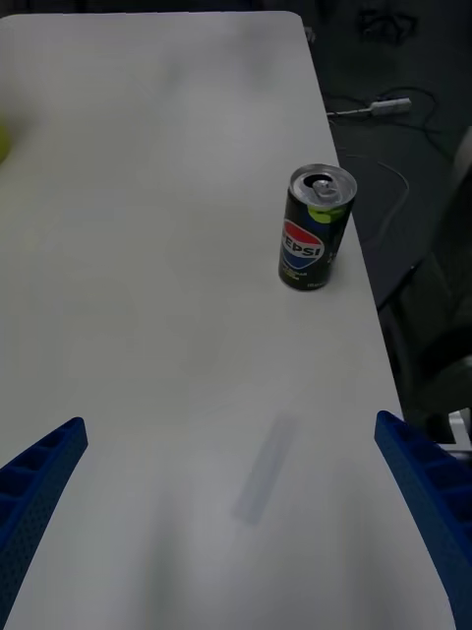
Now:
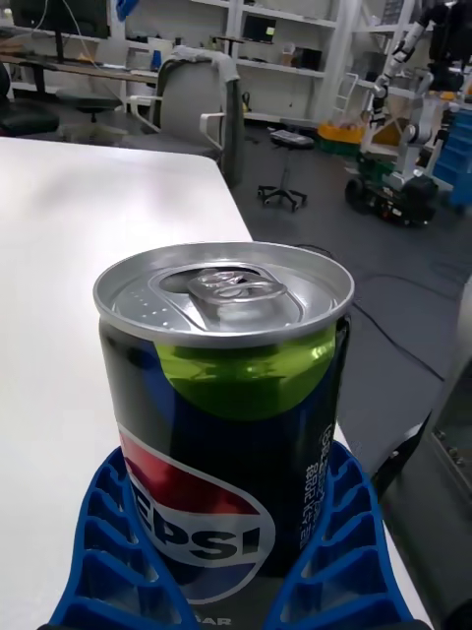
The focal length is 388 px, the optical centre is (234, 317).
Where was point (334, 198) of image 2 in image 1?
[455, 17]
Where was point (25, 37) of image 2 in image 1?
out of view
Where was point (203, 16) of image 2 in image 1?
out of view
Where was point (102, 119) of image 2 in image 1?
out of view
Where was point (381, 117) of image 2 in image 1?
out of view
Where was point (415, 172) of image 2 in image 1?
out of view
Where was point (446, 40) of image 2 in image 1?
out of view
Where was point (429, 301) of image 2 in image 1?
out of view
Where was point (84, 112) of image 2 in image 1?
out of view
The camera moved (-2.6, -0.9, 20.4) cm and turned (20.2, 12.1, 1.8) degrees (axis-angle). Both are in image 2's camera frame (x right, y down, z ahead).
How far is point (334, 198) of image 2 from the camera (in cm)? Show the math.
Match in image 1: (455, 17)
Lens distortion: small
Corrected for the turn = (455, 17) rotated by (-20.2, -12.1, -1.8) degrees = (325, 205)
Shift in x = 325 - 334 = -9 px, too small to triangulate
Depth ~ 342.6 cm
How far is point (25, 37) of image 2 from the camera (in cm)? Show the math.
Match in image 1: out of view, so can't triangulate
Depth ~ 269.6 cm
